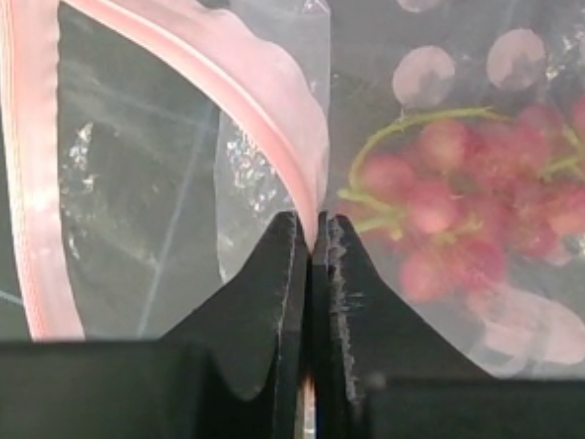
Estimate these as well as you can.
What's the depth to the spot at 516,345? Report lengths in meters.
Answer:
0.32 m
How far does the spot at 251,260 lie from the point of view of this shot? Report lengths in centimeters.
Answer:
12 cm
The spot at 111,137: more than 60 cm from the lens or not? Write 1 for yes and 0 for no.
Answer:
0
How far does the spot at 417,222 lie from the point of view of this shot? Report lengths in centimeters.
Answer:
32 cm
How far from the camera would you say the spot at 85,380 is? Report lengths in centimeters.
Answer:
3 cm
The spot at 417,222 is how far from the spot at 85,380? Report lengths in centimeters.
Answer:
29 cm
